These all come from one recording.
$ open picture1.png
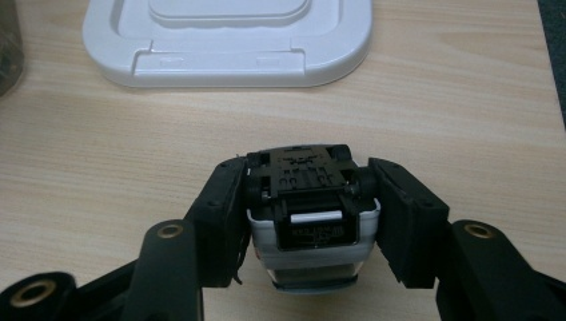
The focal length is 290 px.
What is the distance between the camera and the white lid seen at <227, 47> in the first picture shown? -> 16.5 cm
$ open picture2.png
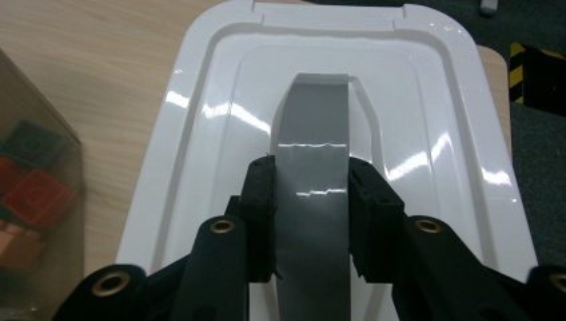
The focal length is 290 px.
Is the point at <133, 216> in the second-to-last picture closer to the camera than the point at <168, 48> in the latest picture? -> yes
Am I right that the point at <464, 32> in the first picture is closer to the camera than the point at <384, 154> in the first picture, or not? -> no
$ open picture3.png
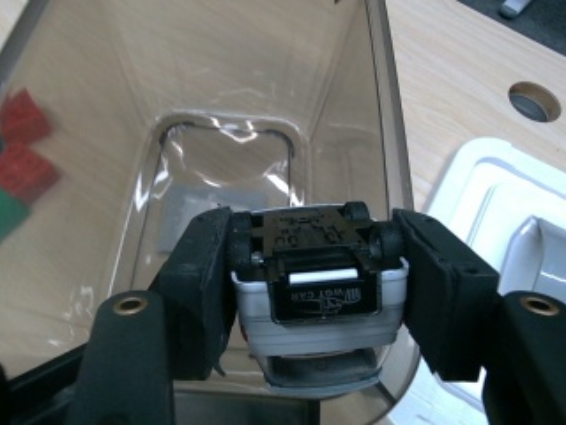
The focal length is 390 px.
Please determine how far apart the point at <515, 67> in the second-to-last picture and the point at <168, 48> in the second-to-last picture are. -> 143.0 cm
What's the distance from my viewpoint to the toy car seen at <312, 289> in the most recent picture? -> 7.9 cm
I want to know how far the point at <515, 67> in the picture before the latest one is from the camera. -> 119.8 cm
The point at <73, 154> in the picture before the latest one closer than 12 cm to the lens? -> no
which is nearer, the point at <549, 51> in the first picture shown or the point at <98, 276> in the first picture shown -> the point at <98, 276> in the first picture shown
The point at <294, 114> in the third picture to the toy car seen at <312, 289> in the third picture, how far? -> 25.0 cm
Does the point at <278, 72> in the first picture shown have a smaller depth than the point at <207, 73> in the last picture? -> yes
